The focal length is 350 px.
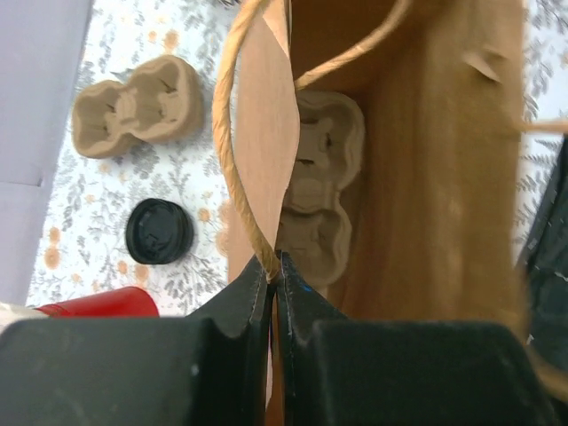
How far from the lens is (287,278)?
0.108m

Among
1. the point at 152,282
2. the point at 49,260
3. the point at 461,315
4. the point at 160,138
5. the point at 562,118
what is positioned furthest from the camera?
the point at 49,260

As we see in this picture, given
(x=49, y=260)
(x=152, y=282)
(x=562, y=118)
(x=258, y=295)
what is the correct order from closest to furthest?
(x=258, y=295), (x=562, y=118), (x=152, y=282), (x=49, y=260)

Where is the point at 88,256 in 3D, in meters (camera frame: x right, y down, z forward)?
(-0.317, 0.067, 0.581)

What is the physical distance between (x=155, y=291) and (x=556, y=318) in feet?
1.654

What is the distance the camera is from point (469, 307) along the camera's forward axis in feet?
0.643

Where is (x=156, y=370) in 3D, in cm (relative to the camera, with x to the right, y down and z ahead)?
(-1.1, 1.4, 3.0)

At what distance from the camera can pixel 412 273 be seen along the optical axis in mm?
251

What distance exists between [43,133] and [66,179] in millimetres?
88

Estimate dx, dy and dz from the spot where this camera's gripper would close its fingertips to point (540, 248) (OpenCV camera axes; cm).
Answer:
(27.6, 1.6, 21.0)

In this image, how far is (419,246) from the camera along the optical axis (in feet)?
0.806

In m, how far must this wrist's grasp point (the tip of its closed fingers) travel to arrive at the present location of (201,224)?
0.369

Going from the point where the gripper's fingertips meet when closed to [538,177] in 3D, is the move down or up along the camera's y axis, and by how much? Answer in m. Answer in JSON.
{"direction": "up", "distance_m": 0.058}

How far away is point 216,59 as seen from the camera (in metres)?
0.498

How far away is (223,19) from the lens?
19.49 inches

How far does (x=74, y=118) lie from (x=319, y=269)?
1.409ft

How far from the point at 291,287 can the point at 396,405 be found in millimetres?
70

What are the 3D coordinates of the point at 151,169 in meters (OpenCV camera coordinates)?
(-0.194, -0.071, 0.537)

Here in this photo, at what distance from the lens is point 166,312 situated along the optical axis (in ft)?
1.716

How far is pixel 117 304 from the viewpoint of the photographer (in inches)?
18.73

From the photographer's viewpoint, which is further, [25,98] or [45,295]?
[45,295]

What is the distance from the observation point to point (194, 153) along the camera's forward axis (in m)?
0.509

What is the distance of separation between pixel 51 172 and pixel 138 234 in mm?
265

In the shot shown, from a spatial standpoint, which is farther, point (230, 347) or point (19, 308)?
point (19, 308)

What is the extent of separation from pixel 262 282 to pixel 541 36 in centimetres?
43.3

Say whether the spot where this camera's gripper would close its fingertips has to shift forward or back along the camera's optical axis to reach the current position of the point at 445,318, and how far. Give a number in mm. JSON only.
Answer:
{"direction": "forward", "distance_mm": 59}

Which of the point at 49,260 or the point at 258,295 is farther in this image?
the point at 49,260
